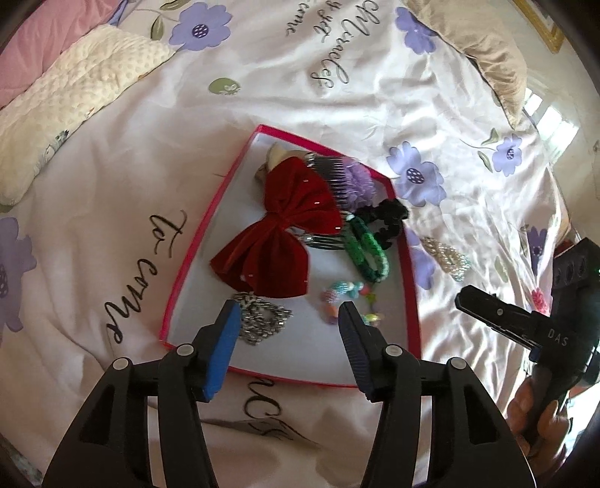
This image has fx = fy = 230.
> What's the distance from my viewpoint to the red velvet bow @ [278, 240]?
around 187mm
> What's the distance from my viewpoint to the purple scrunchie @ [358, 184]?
around 268mm
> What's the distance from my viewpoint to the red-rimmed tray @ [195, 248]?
around 162mm
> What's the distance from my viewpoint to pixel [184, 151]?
around 240mm
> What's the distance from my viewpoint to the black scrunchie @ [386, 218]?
around 245mm
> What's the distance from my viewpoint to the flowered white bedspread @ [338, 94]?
around 379mm
